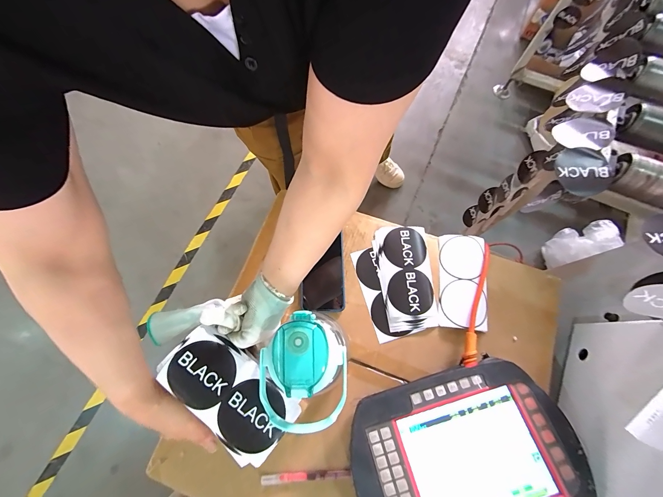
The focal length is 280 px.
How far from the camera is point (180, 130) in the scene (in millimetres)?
1279

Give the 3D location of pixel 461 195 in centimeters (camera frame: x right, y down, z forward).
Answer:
(54.4, -22.0, 116.3)

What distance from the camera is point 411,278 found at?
0.492 metres

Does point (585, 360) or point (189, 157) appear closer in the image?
point (585, 360)

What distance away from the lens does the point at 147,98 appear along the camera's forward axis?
0.725 feet

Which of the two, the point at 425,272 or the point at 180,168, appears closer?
the point at 425,272

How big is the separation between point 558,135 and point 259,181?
1049 mm

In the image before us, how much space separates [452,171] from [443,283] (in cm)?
93.4

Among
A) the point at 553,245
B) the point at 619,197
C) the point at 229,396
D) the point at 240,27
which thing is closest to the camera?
the point at 240,27

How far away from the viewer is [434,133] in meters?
1.273

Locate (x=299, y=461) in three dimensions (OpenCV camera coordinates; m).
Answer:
(-0.048, 0.322, 0.422)

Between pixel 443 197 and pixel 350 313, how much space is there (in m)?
0.886

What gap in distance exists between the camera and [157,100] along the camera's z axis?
0.228 m

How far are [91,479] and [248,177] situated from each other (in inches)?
46.43

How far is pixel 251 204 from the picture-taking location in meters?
1.225

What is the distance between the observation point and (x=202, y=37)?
20.6 centimetres

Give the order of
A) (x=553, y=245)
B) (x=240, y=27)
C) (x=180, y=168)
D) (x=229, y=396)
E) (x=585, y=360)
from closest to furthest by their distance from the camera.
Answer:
1. (x=240, y=27)
2. (x=229, y=396)
3. (x=585, y=360)
4. (x=553, y=245)
5. (x=180, y=168)

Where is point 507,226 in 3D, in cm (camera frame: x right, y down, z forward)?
(74.0, -9.0, 116.9)

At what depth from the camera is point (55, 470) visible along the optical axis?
902 mm

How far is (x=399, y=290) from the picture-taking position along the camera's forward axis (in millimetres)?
487

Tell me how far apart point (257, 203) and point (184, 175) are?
346mm

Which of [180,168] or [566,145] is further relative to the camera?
[180,168]

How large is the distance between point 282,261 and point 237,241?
2.982ft
